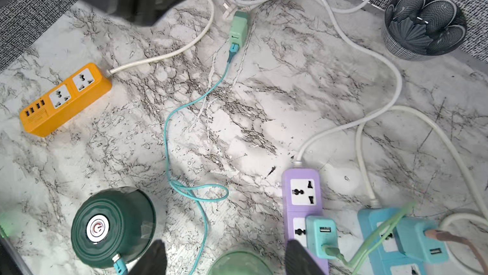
For alignment with the blue strip seen at (399, 271), how should the TCP move sideways and vertically in the tool frame?
right by 21.9 centimetres / down by 18.3 centimetres
How much more must the gripper move forward for its fingers to be level with the purple strip seen at (301, 198)?
17.6 centimetres
How far is the orange power strip seen at (65, 99) from where the picture was taken?
39.5 centimetres
How far should the end effector advance along its axis to be level with the blue strip seen at (399, 271)?
11.1 centimetres
The purple strip seen at (301, 198) sideways from the fingers: how far?
right by 10.6 centimetres
